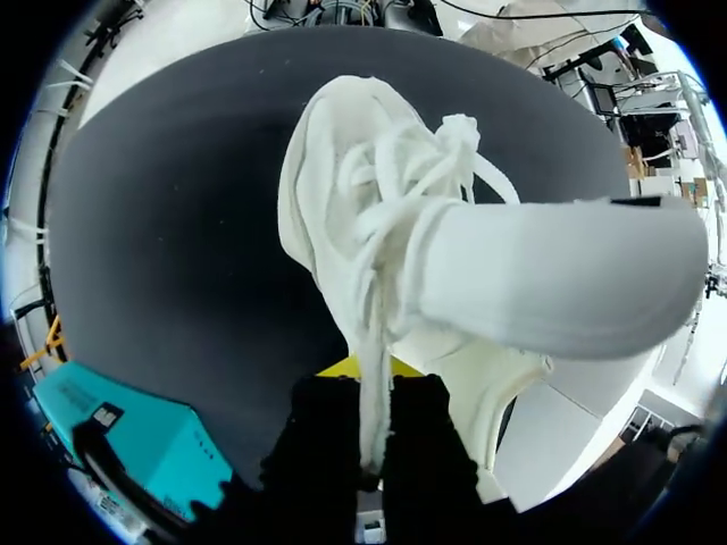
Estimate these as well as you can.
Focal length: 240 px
Give me the direct distance from the spot at (x=508, y=130) to the spot at (x=272, y=353). [cm]
32.6 cm
Of the two, the spot at (x=268, y=75) and the spot at (x=201, y=432), which one is farther back?
the spot at (x=201, y=432)
Depth reading at the spot at (x=239, y=410) in cm?
19.3 cm
Checking: how far is the spot at (x=508, y=130) from my camera right now in cm?
19.5 cm
Camera-to-spot at (x=272, y=353) range in cm?
19.1 cm
